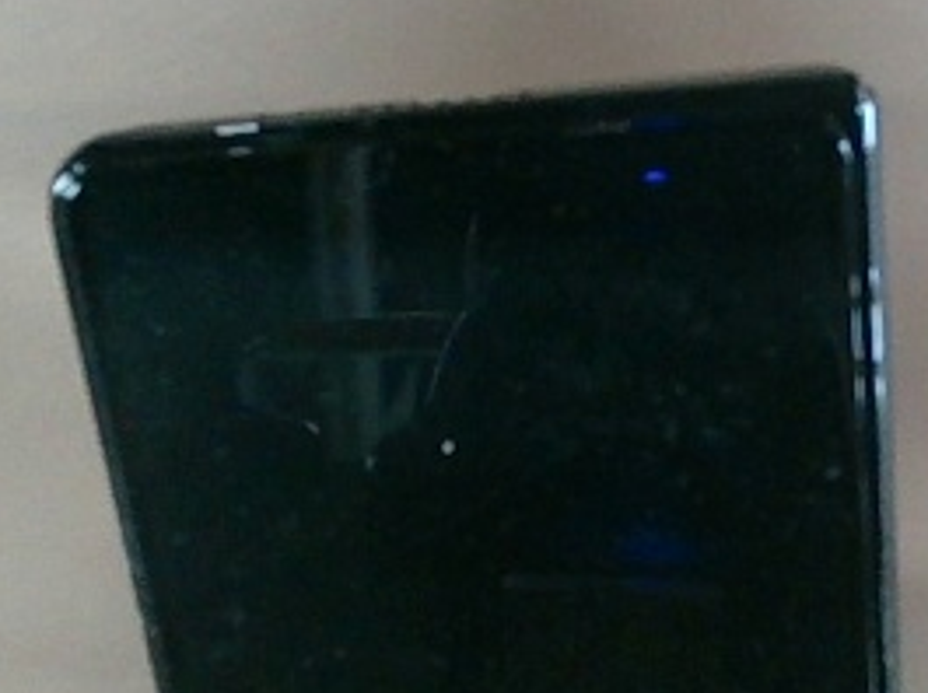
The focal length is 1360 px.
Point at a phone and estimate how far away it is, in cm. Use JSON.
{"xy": [492, 397], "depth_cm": 11.8}
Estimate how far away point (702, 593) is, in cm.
12.1
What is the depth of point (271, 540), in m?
0.125
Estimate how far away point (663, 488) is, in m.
0.119
